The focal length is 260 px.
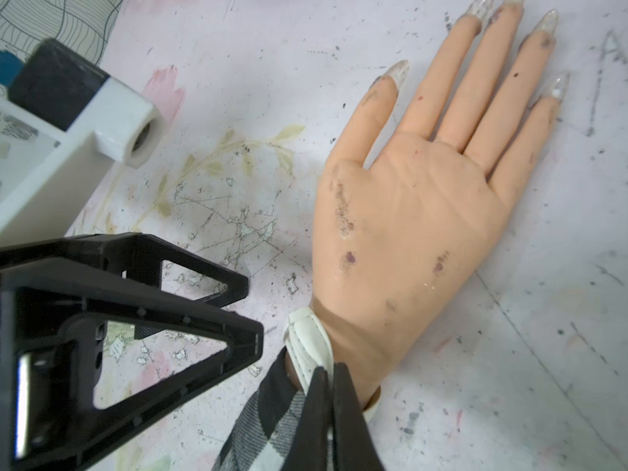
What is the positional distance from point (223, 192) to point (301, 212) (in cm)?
9.1

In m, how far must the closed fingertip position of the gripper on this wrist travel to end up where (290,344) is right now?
0.021

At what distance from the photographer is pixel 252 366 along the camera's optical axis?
7.57 inches

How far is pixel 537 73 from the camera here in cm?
11.8

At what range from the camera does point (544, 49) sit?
11.9 cm

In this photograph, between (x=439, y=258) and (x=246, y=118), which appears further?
(x=246, y=118)

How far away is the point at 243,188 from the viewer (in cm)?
23.0

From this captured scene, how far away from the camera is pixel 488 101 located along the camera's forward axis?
0.124 m

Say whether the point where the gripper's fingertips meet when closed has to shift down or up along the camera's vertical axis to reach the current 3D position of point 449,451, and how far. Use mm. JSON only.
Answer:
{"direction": "down", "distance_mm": 47}

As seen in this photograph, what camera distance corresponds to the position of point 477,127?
124 mm

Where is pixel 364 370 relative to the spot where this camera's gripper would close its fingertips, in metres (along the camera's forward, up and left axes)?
(0.015, -0.004, -0.016)

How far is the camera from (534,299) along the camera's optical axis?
117 millimetres

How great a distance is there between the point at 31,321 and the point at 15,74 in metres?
0.102

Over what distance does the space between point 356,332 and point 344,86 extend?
0.163 m

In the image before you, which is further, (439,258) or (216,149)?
(216,149)

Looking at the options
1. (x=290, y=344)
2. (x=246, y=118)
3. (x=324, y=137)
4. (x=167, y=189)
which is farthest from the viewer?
(x=167, y=189)

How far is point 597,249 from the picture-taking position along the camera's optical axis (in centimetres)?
10.8

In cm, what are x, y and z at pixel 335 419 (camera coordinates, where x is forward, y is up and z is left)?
(7.1, -4.6, -0.6)

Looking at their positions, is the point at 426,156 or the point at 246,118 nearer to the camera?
the point at 426,156

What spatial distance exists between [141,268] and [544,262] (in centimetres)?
23.1

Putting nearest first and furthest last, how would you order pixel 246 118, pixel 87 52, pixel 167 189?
pixel 246 118 → pixel 167 189 → pixel 87 52

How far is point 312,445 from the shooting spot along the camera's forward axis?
0.063 meters

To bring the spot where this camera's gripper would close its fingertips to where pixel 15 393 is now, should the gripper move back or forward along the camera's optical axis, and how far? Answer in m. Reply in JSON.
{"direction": "back", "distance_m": 0.020}

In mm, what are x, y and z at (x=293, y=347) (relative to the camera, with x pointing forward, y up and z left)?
(107, -42, 8)

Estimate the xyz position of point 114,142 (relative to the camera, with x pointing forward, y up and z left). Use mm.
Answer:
(121, 39, 89)

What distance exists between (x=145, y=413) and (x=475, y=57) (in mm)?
198

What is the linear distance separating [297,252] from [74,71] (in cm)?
13.9
